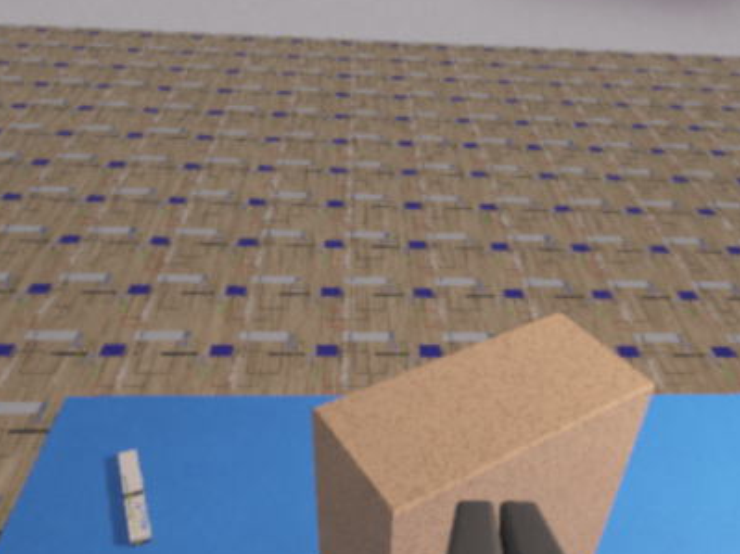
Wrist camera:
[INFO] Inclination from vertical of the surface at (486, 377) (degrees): 90°
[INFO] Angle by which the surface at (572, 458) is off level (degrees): 90°
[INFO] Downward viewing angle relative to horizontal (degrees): 33°
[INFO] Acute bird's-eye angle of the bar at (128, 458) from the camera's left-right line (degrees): 70°
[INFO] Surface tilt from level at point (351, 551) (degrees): 90°
